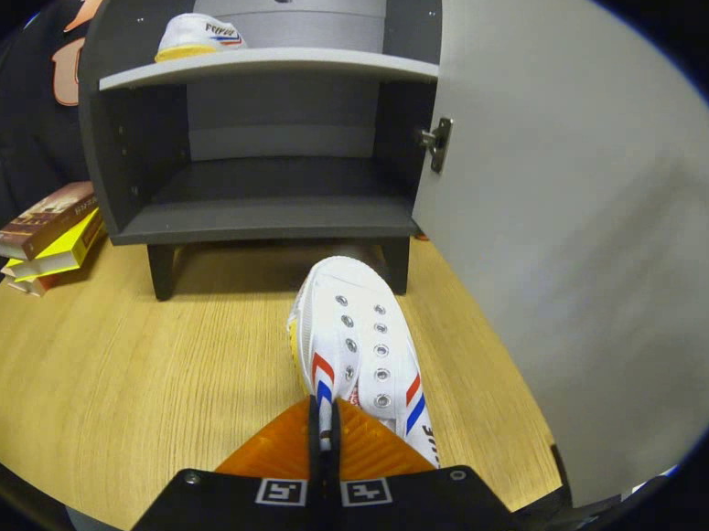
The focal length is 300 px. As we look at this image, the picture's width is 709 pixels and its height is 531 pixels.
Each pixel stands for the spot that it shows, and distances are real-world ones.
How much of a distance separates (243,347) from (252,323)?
3.8 centimetres

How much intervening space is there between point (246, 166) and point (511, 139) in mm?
409

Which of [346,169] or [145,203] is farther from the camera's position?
[346,169]

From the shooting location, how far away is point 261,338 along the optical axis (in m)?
0.306

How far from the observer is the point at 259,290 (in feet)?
1.210

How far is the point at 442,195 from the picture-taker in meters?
0.288

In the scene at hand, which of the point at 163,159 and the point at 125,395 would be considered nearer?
the point at 125,395

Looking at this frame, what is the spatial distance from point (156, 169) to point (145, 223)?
12.5cm

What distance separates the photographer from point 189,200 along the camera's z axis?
330mm

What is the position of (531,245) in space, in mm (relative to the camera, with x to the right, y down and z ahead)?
(123, -17, 182)

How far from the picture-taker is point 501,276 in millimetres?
215

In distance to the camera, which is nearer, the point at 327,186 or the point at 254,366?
the point at 254,366

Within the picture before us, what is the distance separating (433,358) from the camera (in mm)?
313

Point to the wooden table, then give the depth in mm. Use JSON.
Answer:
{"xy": [116, 377], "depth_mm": 222}

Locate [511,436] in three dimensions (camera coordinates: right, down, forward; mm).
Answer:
(170, 198, 229)

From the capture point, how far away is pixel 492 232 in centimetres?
22.2

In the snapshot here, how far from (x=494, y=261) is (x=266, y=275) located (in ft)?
0.945

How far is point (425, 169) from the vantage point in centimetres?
31.3
